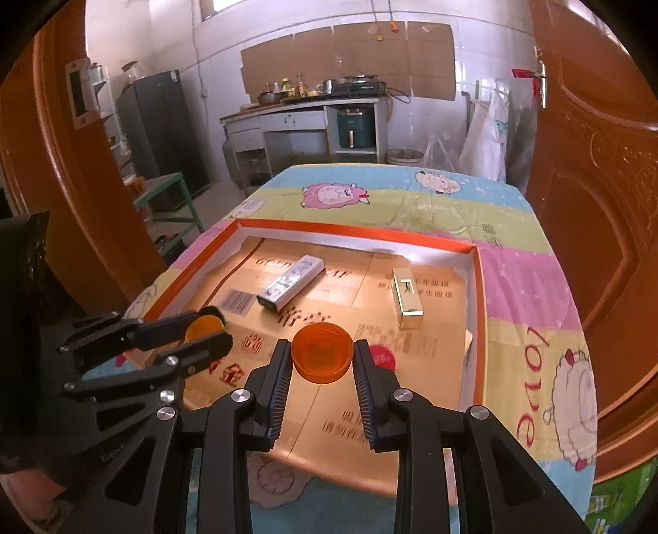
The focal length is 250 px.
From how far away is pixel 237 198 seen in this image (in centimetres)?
209.5

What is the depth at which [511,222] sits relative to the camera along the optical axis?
0.304 metres

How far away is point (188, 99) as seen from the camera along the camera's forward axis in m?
1.944

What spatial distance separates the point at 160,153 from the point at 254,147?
41.50 inches

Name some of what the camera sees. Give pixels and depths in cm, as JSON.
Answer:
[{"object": "green stool", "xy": [160, 187], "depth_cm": 117.6}, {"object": "translucent orange cap", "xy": [323, 357], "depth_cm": 11.7}]

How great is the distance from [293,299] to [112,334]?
161 mm

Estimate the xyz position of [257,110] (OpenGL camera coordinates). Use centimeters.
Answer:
(-46.7, 118.8, -142.8)

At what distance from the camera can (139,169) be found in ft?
5.917

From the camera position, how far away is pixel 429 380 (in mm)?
164

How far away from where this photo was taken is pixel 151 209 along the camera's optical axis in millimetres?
2090

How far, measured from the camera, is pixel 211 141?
2.270 meters

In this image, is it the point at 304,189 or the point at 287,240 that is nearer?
the point at 287,240

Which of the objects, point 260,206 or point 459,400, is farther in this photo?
point 260,206

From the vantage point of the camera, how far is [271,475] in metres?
0.130

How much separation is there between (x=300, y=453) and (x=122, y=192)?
348 millimetres

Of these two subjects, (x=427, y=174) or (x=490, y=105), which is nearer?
(x=427, y=174)

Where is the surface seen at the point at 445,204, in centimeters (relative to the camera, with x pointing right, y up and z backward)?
(18.8, 11.9, -35.1)

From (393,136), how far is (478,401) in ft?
6.460
